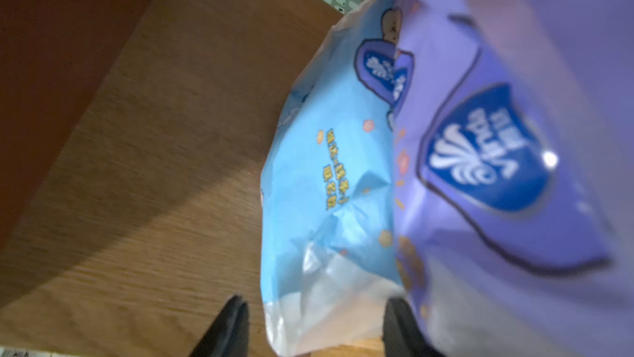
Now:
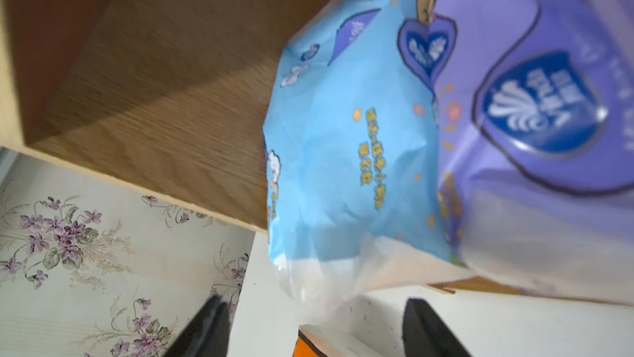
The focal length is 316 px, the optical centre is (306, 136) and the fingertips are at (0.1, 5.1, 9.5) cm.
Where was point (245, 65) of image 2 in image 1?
[223, 177]
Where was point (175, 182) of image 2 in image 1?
[133, 342]
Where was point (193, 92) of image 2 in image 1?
[160, 223]
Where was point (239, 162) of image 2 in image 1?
[215, 297]
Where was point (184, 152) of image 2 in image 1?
[145, 300]
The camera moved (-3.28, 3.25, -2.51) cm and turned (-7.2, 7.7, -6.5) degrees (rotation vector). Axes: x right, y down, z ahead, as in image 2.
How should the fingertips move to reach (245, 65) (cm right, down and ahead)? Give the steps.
Same point in image 1: (223, 177)
Lens distortion: small
Corrected for the turn = (223, 177) rotated by (7.2, -7.7, 6.5) degrees = (174, 126)
Disparity in x = 174 - 245 = -71 px
Pixels from centre = 174 - 306 = -132 px
Depth = (focal length · move right - pixels from centre · move ahead) / disparity = (316 · (-3.28) - (-132) · (-2.51)) / (-71) = (-1036.48 - 331.32) / (-71) = -1367.8 / (-71) = 19.3 cm
Right of the camera ≈ -3.8 cm
Down from the camera ≈ -4.0 cm
Offset = (right, down, depth) - fingertips = (-3.8, -4.0, 19.3) - (0.1, 5.1, 9.5) = (-3.9, -9.1, 9.8) cm
If I closed now, would that point be between the fingertips? no
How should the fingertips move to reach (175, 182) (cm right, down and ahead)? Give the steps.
Same point in image 1: (133, 342)
Lens distortion: small
Corrected for the turn = (133, 342) rotated by (7.2, -7.7, 6.5) degrees = (67, 282)
Disparity in x = 67 - 175 = -108 px
Pixels from centre = 67 - 306 = -239 px
Depth = (focal length · move right - pixels from centre · move ahead) / disparity = (316 · (-3.28) - (-239) · (-2.51)) / (-108) = (-1036.48 - 599.89) / (-108) = -1636.37 / (-108) = 15.2 cm
Right of the camera = (x - centre x) · depth / focal length = (175 - 306) · 15.2 / 316 = -6.3 cm
Down from the camera = (y - centre y) · depth / focal length = (182 - 136) · 15.2 / 316 = 2.2 cm
Offset = (right, down, depth) - fingertips = (-6.3, 2.2, 15.2) - (0.1, 5.1, 9.5) = (-6.4, -2.9, 5.7) cm
If I closed now, would that point be between the fingertips? no
